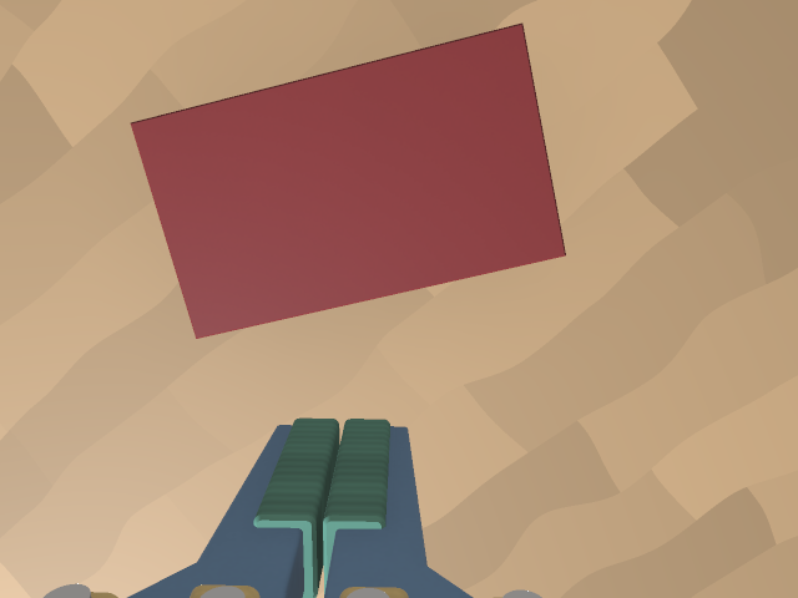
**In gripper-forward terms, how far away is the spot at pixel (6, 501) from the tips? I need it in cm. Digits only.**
8.0

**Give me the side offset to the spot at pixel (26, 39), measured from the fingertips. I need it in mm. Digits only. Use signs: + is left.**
92

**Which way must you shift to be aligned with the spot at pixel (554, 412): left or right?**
right

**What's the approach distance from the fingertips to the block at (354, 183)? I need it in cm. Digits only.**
4.7

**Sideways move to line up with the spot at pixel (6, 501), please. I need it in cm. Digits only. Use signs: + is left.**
11.5

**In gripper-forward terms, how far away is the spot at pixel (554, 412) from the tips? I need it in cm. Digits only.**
7.6

